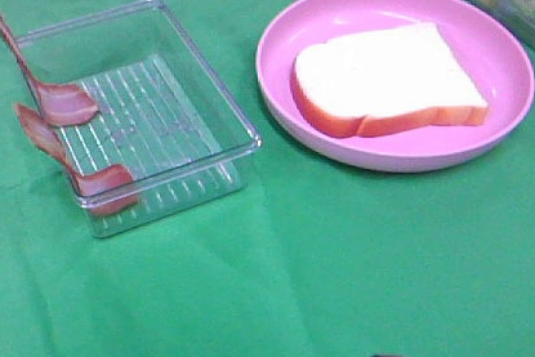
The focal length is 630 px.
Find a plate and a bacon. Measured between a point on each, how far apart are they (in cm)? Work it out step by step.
Plate: pixel (489, 52), depth ≈ 52.5 cm
Bacon: pixel (67, 105), depth ≈ 52.9 cm
Offset across the image ≈ 34.8 cm
Depth offset = 52.9 - 52.5 = 0.4 cm
Distance = √(offset across the image² + depth offset²) = √(34.8² + 0.4²) = 34.8 cm
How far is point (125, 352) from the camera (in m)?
0.395
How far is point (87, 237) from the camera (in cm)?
45.0
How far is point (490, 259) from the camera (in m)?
0.425
